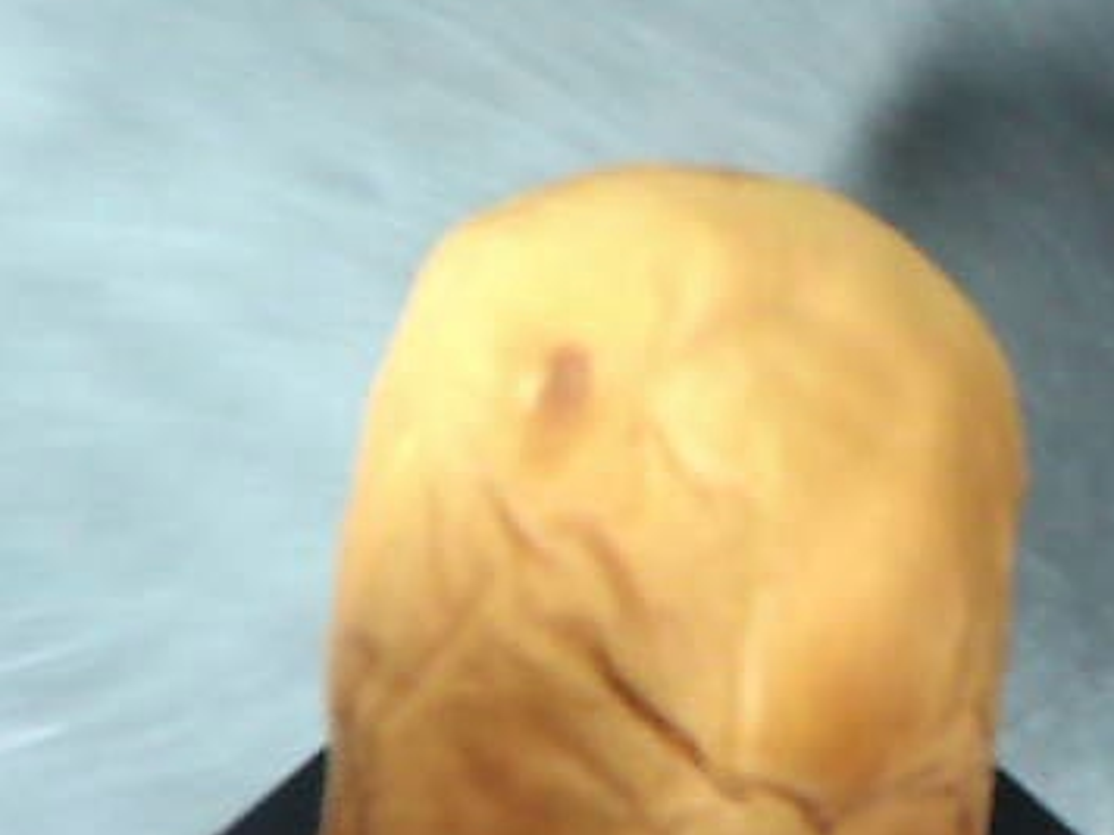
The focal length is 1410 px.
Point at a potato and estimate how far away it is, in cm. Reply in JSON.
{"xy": [674, 564], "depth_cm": 8.3}
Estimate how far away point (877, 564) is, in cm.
8.4
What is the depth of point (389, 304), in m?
0.188
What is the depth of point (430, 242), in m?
0.185
